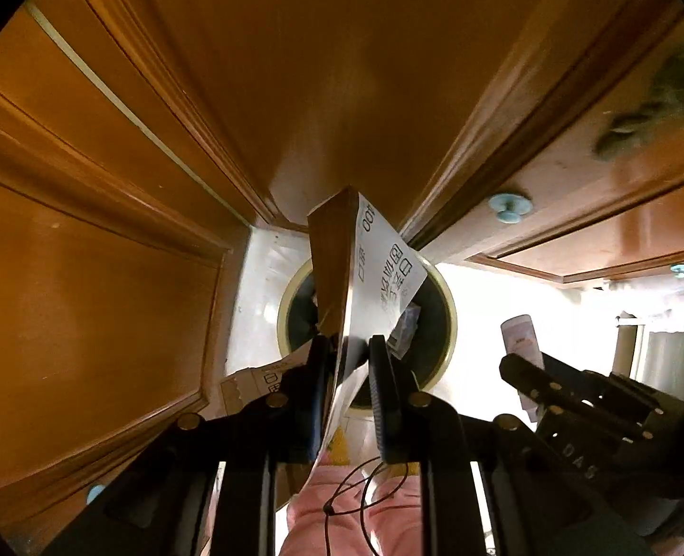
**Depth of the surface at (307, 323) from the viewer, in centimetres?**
47.3 centimetres

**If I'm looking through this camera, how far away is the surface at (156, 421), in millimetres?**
293 millimetres

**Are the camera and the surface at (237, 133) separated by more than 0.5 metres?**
No

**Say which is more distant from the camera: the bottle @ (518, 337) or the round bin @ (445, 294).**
The round bin

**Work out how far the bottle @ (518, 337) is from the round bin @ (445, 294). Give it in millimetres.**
246 millimetres

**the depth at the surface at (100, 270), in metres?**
0.198 metres

